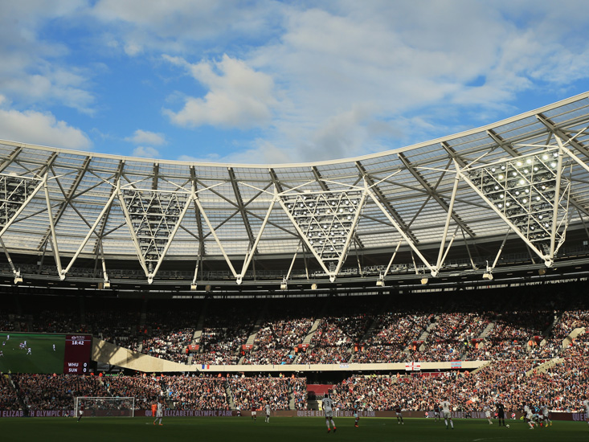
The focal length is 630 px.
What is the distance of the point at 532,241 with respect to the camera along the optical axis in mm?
46241

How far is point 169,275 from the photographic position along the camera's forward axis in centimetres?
6821

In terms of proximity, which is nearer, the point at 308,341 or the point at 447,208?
the point at 447,208

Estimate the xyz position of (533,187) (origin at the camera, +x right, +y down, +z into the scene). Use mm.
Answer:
(16153, -2251, 43065)

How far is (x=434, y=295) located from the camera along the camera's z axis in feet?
231

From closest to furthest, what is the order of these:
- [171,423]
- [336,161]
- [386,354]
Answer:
[171,423] < [336,161] < [386,354]

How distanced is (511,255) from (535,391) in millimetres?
16842

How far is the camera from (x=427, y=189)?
5188 cm

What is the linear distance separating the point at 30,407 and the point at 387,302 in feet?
126

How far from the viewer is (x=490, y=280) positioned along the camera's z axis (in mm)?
66486

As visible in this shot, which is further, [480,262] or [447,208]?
[480,262]

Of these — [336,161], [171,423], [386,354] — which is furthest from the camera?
[386,354]

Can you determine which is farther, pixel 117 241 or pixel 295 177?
pixel 117 241

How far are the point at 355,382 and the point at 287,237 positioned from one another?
15.6 m

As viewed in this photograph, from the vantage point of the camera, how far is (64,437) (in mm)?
24351

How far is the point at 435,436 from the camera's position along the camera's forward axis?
83.4ft

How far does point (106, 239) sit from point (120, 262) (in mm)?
7498

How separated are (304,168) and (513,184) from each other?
16509mm

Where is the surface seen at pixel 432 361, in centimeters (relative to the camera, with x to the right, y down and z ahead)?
(1326, 1346, 6108)

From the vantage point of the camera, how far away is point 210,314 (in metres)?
75.2

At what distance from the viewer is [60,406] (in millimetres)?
55684

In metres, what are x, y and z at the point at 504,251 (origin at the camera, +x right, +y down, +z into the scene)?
(21.21, 3.05, 64.50)

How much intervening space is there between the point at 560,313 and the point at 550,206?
20.2 metres
